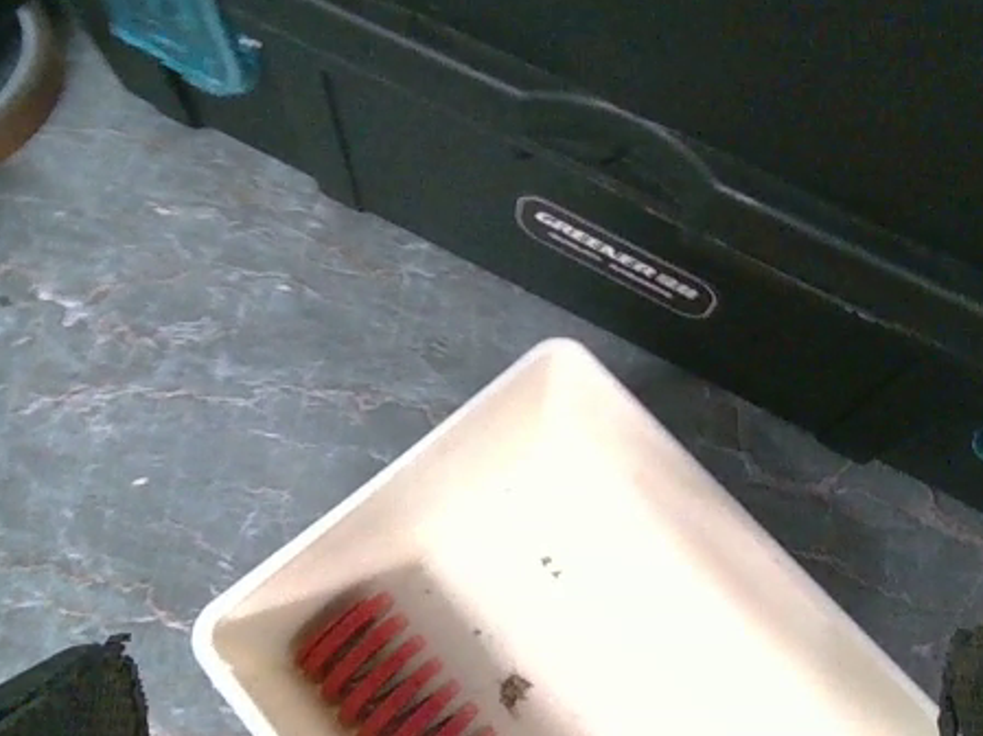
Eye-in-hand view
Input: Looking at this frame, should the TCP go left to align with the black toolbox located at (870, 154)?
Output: no
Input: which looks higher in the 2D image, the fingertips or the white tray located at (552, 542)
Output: the white tray located at (552, 542)
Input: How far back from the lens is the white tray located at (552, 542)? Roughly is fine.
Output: 10 inches
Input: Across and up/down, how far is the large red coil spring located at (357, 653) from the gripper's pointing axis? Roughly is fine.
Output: left: 2 inches and down: 3 inches
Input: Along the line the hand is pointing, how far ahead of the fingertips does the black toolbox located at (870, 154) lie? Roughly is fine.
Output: 3 inches
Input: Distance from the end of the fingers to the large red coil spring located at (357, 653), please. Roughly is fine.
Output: 5 inches
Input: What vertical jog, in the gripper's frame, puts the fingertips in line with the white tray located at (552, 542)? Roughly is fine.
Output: down: 3 inches
